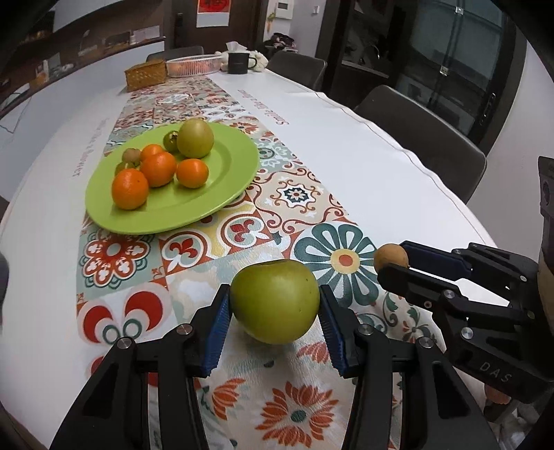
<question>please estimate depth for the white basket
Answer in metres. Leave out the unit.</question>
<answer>0.600</answer>
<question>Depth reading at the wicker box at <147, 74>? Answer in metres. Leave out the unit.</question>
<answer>0.504</answer>
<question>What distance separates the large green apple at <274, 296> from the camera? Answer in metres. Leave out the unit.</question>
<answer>0.095</answer>
